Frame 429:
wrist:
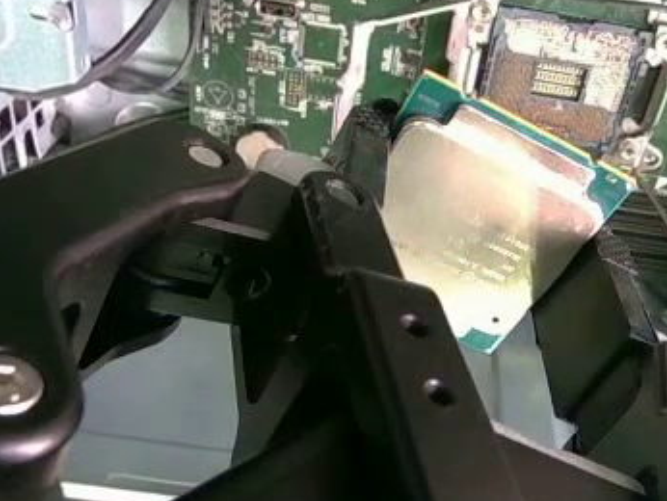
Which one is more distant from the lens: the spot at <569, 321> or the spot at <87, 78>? The spot at <87, 78>
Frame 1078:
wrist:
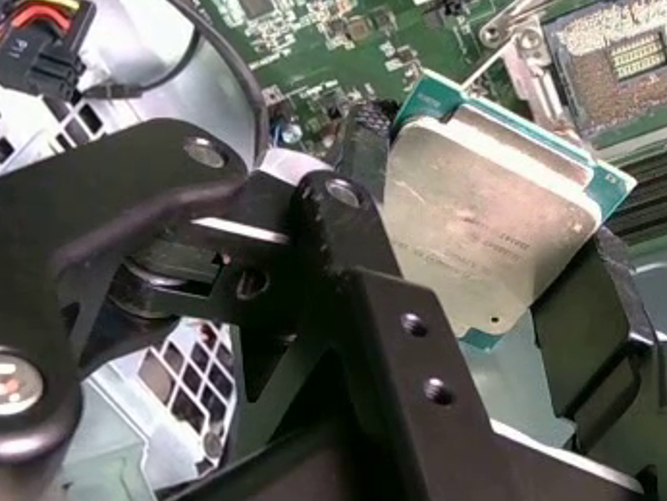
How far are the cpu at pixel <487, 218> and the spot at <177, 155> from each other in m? ~0.065 m
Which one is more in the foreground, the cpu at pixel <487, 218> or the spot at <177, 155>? The spot at <177, 155>
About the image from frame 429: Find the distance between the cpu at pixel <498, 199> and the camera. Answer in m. ~0.144 m
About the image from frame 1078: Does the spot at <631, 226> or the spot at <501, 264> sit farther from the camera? The spot at <631, 226>
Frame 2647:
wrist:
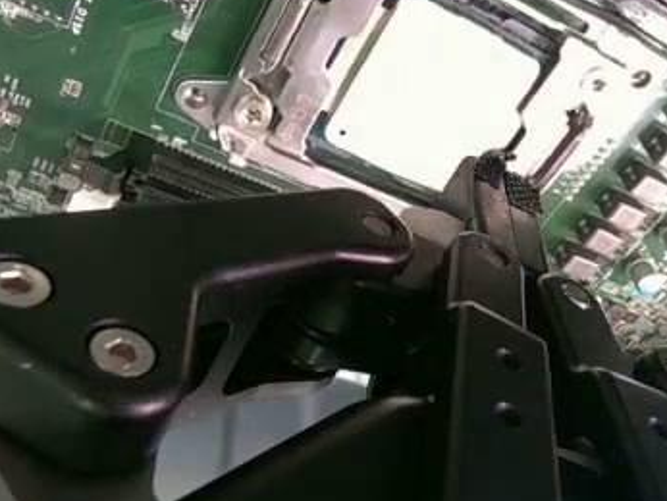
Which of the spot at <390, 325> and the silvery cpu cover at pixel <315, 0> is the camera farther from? The silvery cpu cover at pixel <315, 0>
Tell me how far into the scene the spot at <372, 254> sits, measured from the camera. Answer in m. ~0.108 m
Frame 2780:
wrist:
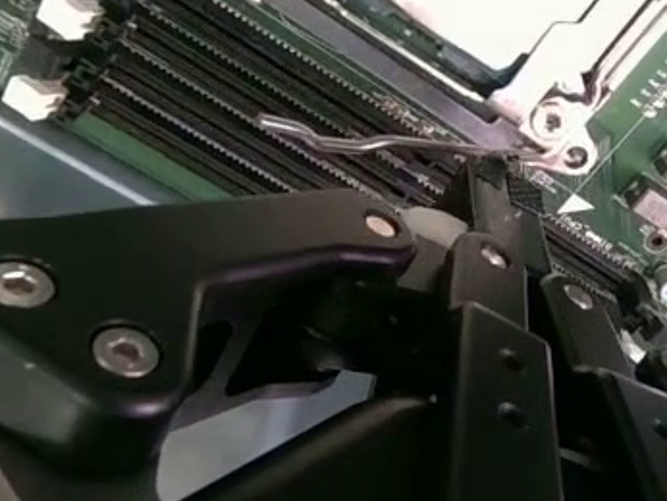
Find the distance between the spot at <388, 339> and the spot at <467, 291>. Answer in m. ~0.014 m
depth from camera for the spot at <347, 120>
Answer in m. ~0.174 m
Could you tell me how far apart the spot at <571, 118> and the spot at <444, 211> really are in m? ~0.038 m
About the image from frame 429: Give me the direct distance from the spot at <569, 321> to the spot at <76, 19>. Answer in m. ~0.160 m
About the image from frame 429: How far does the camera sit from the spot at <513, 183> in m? ~0.142 m
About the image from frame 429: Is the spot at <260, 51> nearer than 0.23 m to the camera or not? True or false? False
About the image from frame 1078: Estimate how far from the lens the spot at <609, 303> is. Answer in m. ~0.135 m
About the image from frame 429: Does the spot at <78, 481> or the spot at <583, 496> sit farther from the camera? The spot at <78, 481>
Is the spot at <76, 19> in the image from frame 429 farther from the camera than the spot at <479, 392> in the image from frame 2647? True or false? True
